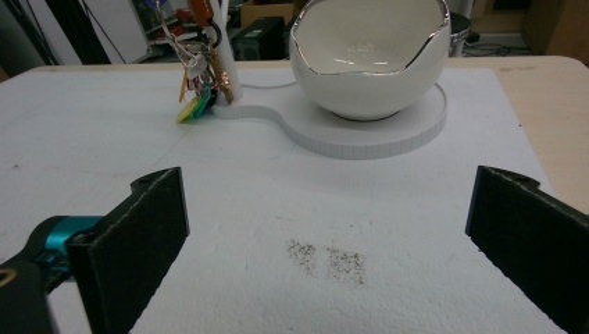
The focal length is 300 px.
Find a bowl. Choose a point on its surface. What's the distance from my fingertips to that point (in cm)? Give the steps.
Where the fingertips would meet: at (318, 184), depth ≈ 11.2 cm
Bowl: at (368, 63), depth ≈ 31.1 cm
Forward = object depth − fingertip depth = 31.1 − 11.2 = 19.9 cm
Right of the fingertips ≈ 6.8 cm
Down from the fingertips ≈ -11.3 cm
Straight-line distance = √(forward² + right² + down²) = √(19.9² + 6.8² + (-11.3)²) = 23.9 cm
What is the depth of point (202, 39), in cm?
29.5
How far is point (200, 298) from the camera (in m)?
0.180
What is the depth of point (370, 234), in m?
0.199
